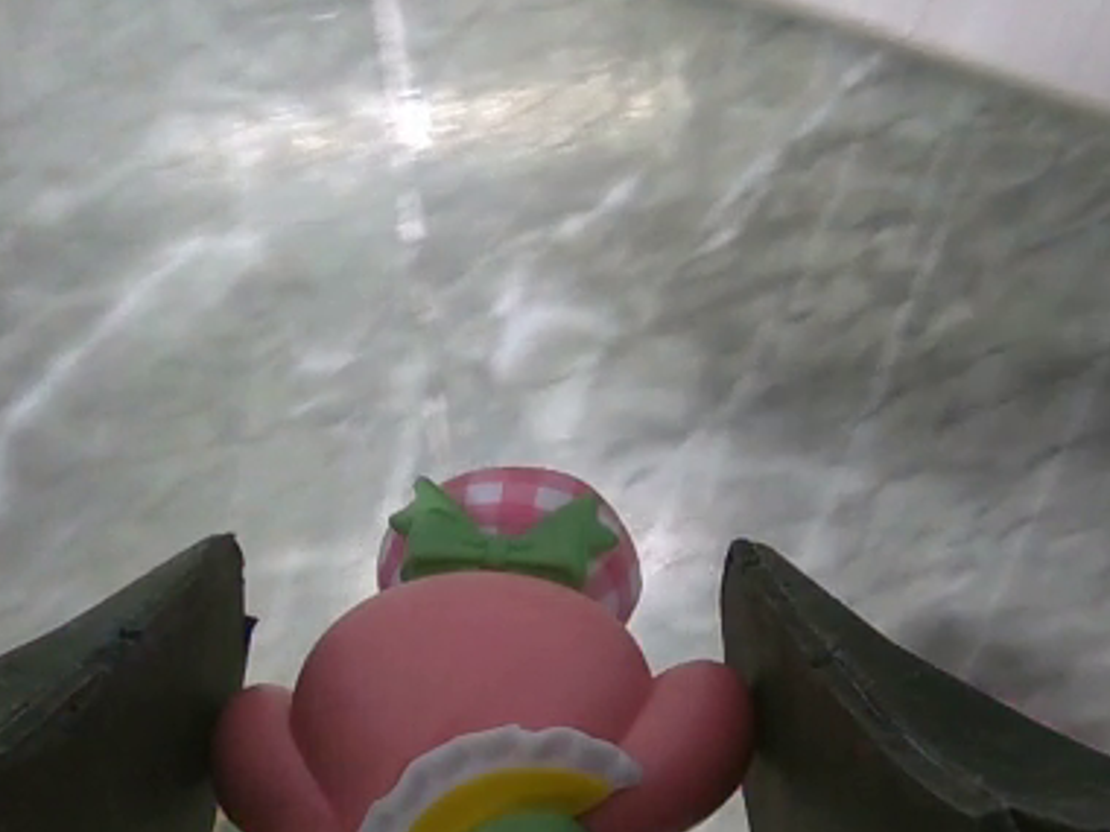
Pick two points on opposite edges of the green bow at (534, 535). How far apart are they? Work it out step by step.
Actual span ≈ 3.2 cm
Endpoints: (392, 528), (617, 540)
Span in the image = √((617 - 392)² + (540 - 528)²) = 225 px
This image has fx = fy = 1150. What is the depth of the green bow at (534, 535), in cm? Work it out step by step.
Distance from the camera = focal length · actual span / span in the image = 1150 · 3.2 / 225 = 16.4 cm
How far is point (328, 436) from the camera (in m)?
0.242
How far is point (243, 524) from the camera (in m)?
0.252
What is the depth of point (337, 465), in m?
0.243
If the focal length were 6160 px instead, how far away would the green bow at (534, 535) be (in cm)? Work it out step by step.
Distance from the camera = focal length · actual span / span in the image = 6160 · 3.2 / 225 = 87.6 cm
